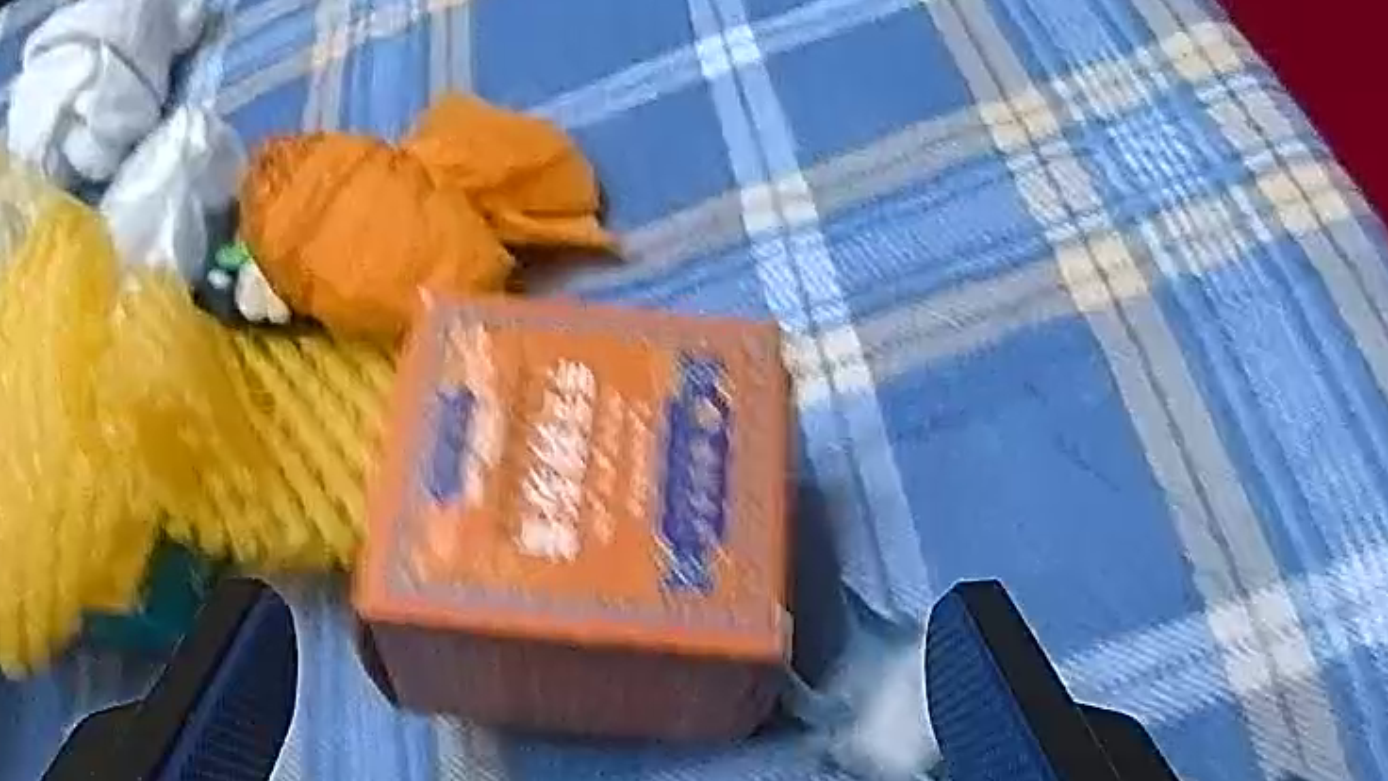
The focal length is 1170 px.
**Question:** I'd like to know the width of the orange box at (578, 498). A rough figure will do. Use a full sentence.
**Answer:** A grasp on the orange box at (578, 498) requires a jaw opening of about 0.05 m.

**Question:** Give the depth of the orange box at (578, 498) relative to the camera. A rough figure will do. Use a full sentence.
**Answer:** The orange box at (578, 498) sits 0.14 m from the camera.

